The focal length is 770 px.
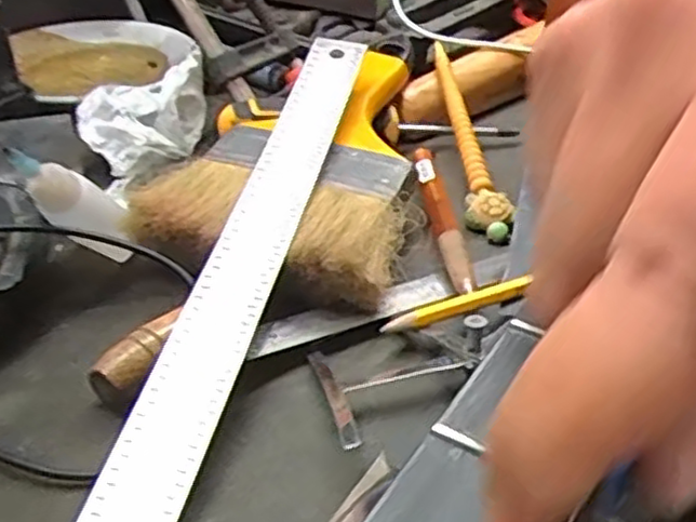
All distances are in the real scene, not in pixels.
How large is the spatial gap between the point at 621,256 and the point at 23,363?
0.859ft

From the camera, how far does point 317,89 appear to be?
0.39 metres

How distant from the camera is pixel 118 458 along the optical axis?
0.25 metres

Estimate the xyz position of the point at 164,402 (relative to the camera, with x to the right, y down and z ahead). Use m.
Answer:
(-0.062, 0.048, 0.265)

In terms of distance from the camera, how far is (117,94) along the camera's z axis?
442 mm

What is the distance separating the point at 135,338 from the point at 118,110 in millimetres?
175

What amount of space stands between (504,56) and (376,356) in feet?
0.86

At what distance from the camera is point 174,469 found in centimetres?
24.7

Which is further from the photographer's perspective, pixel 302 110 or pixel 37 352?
pixel 302 110

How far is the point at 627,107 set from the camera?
113mm

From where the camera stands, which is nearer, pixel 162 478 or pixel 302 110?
pixel 162 478

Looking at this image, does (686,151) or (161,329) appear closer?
(686,151)

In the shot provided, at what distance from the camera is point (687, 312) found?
0.09 meters

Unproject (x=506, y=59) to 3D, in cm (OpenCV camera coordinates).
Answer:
(10.1, -12.9, 49.2)

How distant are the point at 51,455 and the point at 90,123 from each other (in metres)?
0.20

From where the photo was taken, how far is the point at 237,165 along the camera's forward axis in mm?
365

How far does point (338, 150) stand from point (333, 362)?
11.0 cm

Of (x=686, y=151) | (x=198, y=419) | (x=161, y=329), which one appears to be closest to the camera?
(x=686, y=151)

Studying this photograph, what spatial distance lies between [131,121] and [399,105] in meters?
0.15

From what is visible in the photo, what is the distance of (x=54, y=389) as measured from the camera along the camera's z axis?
296 mm

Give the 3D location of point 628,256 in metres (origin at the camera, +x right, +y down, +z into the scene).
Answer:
(0.036, -0.001, 0.099)

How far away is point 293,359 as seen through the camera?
0.30 meters

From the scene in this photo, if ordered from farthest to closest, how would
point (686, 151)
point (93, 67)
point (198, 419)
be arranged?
1. point (93, 67)
2. point (198, 419)
3. point (686, 151)
